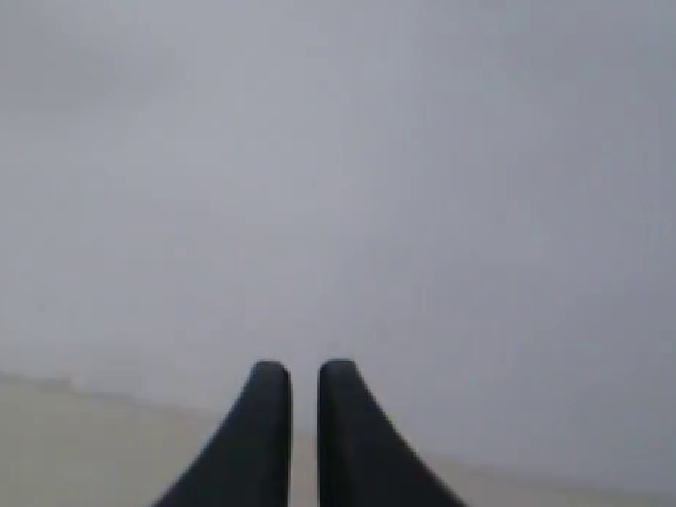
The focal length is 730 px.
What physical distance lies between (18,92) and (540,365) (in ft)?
1.16

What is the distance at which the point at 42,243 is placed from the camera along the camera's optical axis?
0.45 m

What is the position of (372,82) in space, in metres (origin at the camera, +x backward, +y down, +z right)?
(-0.381, -0.090, 0.018)

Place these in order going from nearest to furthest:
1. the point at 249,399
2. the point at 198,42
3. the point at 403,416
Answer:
the point at 249,399 < the point at 198,42 < the point at 403,416

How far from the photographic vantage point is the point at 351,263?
0.44 meters

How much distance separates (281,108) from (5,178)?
17.4cm

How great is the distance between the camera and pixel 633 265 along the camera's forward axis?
43.1cm

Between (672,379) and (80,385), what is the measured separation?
0.39m

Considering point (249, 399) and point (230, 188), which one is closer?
point (249, 399)

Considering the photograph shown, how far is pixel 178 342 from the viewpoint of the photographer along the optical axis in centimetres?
48.6

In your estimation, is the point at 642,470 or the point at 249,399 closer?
the point at 249,399

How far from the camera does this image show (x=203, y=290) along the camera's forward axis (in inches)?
18.19

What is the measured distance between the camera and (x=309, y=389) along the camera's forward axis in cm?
10.6

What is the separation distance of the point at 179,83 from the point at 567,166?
0.704 feet

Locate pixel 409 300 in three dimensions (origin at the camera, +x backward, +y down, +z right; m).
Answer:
(-0.455, 0.029, 0.044)

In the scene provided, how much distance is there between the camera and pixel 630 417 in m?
0.49

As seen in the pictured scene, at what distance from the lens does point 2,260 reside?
0.46m

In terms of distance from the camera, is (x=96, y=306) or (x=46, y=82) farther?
(x=96, y=306)

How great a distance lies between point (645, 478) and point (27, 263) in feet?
1.44

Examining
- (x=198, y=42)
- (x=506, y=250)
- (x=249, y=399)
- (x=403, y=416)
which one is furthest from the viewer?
(x=403, y=416)

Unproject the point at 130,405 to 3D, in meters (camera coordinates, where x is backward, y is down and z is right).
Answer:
(-0.498, 0.103, -0.141)

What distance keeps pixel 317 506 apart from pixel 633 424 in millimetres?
438

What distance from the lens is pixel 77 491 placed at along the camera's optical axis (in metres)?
0.43
